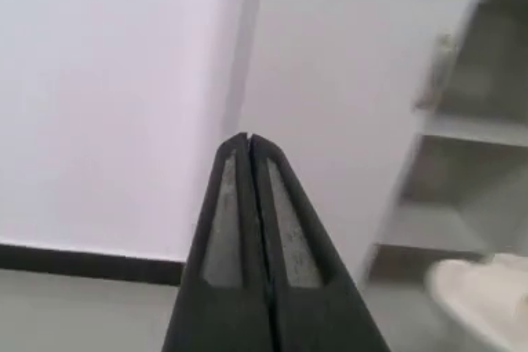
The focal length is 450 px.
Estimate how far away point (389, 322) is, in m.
0.899
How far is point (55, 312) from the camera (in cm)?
100.4
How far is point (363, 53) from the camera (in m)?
0.544
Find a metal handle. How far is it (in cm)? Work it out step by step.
Location: (444, 46)
Edge pixels: (427, 107), (450, 35)
Size in the image = √((450 - 427)² + (107 - 35)²) = 76 px
True size ≈ 9.3 cm
Distance from the camera = focal length × true size / size in the image = 450 × 9.3 / 76 = 55.1 cm
